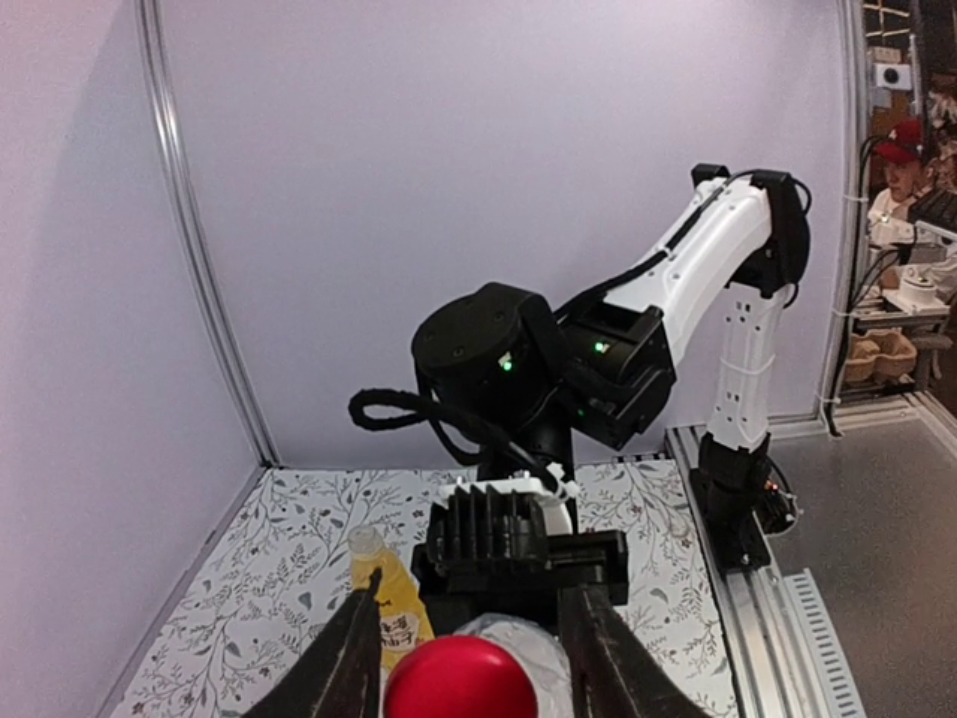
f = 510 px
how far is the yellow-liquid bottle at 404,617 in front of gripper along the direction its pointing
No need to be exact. approx. 21 cm
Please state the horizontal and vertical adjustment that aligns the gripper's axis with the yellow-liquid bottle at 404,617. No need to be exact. 6 cm to the left, 30 cm down
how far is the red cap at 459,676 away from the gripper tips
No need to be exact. approx. 2 cm
